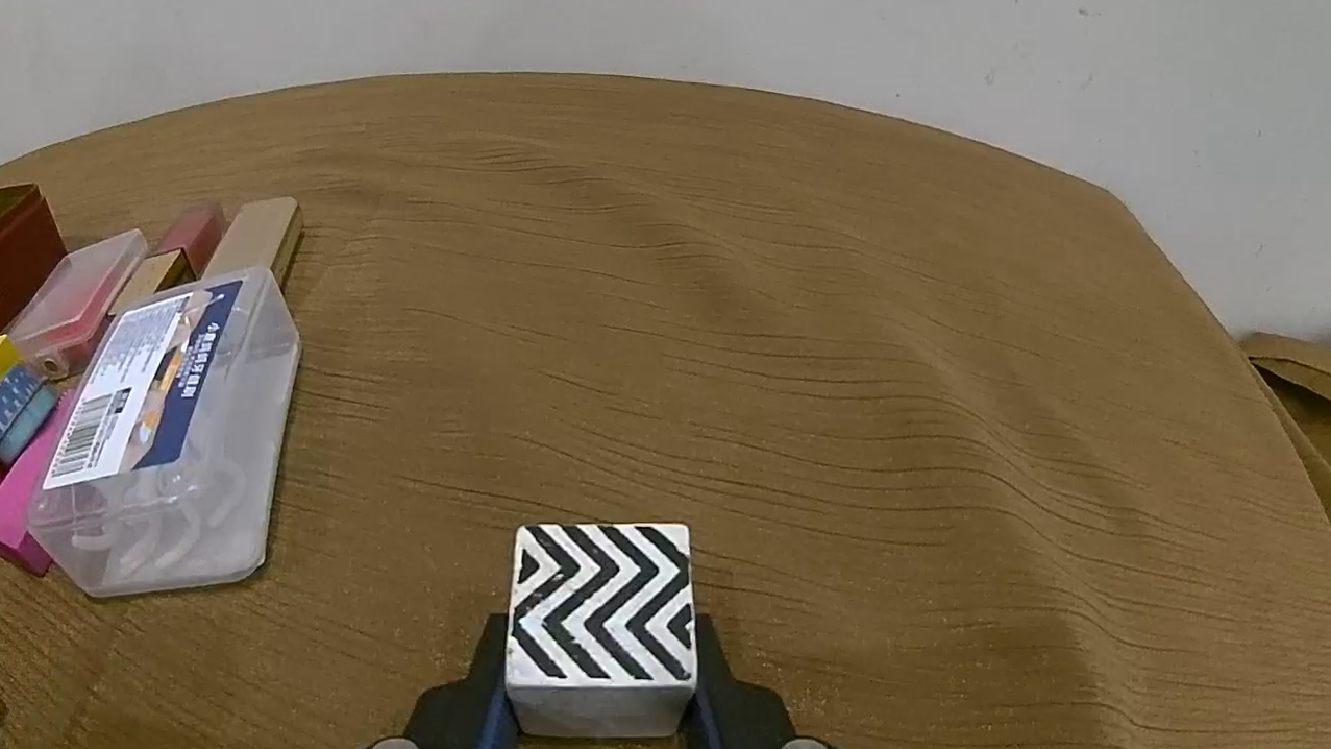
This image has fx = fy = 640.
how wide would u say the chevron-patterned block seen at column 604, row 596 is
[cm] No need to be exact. 3
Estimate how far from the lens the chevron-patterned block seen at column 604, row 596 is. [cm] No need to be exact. 10
